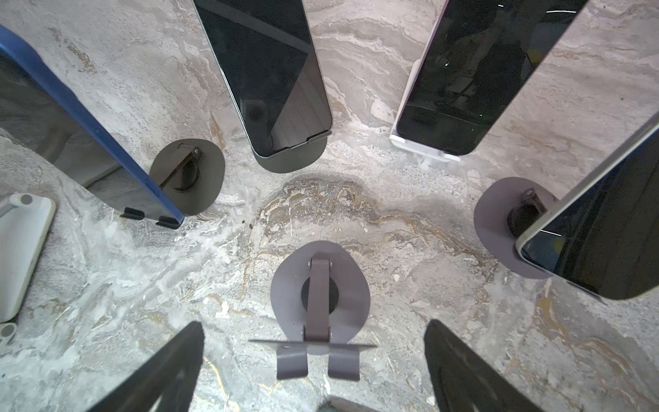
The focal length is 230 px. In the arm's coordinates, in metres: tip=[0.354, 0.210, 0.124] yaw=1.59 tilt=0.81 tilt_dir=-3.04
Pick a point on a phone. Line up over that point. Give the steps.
Phone: pixel (493, 39)
Spot straight below the gripper: (318, 316)
Error right in the image: about 0.120 m
Error up in the image: about 0.161 m
Image right, in the arm's axes = (cos(yaw), sin(yaw)) = (cos(1.59), sin(1.59)) = (-0.019, 1.000)
Image up, in the arm's axes = (-sin(yaw), cos(yaw)) = (-1.000, -0.019)
Move = error right * image right + error up * image up = 0.120 * (-0.019, 1.000) + 0.161 * (-1.000, -0.019) = (-0.163, 0.117) m
Target = tip + move = (0.354, 0.210) + (-0.163, 0.117) = (0.191, 0.327) m
Length of the move = sqrt((-0.163)^2 + 0.117^2) = 0.201 m
Lined up before moving (within 0.02 m)? 0.201 >= 0.02, so no
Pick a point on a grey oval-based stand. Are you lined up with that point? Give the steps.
Grey oval-based stand: pixel (499, 199)
Spot straight below the gripper: (318, 316)
Error right in the image: about 0.171 m
Error up in the image: about 0.091 m
Image right, in the arm's axes = (cos(yaw), sin(yaw)) = (cos(1.59), sin(1.59)) = (-0.019, 1.000)
Image up, in the arm's axes = (-sin(yaw), cos(yaw)) = (-1.000, -0.019)
Move = error right * image right + error up * image up = 0.171 * (-0.019, 1.000) + 0.091 * (-1.000, -0.019) = (-0.094, 0.169) m
Target = tip + move = (0.354, 0.210) + (-0.094, 0.169) = (0.260, 0.379) m
Length of the move = sqrt((-0.094)^2 + 0.169^2) = 0.193 m
Lined up (within 0.02 m)? 0.193 >= 0.02, so no
